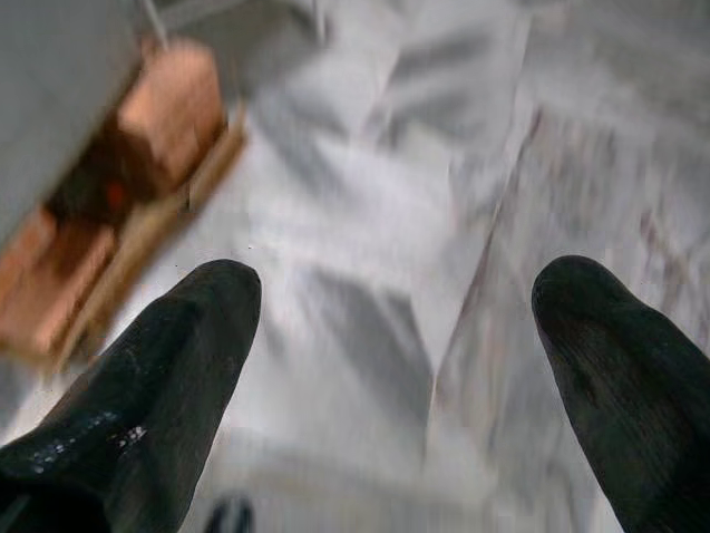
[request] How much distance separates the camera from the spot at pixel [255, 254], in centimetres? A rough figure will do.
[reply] 85 centimetres
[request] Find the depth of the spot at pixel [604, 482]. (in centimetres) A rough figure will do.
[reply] 8 centimetres
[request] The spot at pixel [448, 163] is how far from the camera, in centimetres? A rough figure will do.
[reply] 99 centimetres
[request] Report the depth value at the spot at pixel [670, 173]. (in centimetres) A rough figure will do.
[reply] 107 centimetres
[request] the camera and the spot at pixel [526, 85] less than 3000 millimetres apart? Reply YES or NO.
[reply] YES
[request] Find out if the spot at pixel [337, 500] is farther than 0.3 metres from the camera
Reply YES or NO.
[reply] YES
